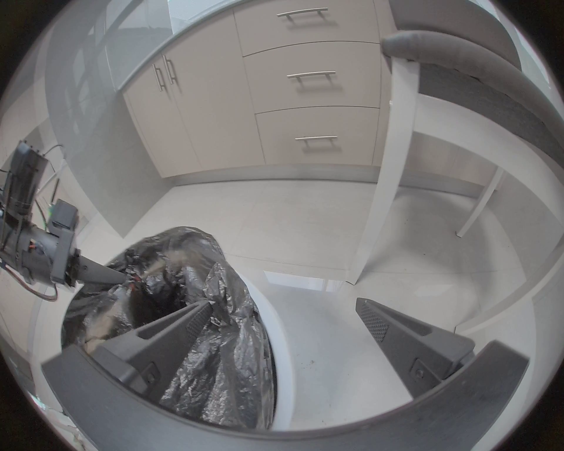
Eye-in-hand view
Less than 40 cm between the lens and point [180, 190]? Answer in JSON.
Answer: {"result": false}
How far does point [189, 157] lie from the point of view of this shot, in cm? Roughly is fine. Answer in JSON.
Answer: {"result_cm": 70}
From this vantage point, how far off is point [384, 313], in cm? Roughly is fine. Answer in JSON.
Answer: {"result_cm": 6}
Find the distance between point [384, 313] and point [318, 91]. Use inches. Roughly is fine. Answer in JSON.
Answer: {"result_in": 24}
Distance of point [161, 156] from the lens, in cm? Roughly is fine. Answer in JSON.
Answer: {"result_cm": 72}
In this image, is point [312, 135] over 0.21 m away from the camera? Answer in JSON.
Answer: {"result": true}
